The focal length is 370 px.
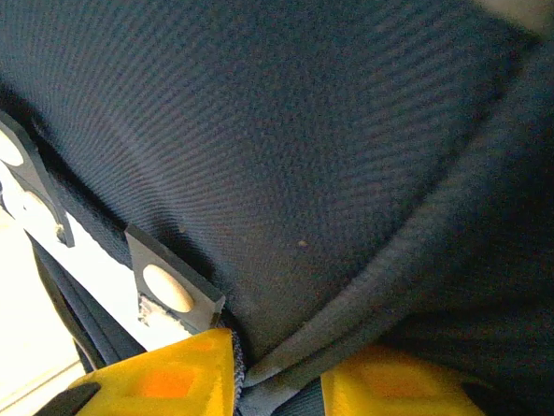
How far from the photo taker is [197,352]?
0.247 ft

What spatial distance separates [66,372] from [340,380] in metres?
0.849

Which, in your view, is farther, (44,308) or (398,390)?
(44,308)

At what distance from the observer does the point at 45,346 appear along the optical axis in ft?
2.169

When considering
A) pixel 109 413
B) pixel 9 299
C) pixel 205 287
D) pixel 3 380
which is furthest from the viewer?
pixel 3 380

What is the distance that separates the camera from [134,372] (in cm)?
6.8

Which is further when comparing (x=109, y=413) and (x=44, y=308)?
(x=44, y=308)

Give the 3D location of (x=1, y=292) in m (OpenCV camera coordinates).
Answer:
(-0.386, 0.118, 0.511)

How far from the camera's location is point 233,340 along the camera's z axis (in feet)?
0.275

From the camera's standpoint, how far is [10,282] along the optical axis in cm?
51.1

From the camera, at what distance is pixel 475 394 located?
0.060m

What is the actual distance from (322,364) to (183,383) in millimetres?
28

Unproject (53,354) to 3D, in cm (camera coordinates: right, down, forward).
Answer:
(-42.7, 28.1, 69.8)

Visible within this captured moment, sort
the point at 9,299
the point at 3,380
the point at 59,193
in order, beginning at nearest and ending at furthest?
the point at 59,193, the point at 9,299, the point at 3,380

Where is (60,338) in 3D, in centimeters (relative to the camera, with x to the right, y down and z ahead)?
(-40.2, 24.3, 67.7)

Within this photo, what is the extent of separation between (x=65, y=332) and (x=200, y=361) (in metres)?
0.739

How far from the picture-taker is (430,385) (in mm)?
64

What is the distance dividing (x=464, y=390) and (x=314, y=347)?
2.7 centimetres

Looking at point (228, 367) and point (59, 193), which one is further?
point (59, 193)

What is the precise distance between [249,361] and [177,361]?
0.028 m

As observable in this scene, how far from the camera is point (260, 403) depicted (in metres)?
0.095

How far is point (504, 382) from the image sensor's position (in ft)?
0.197
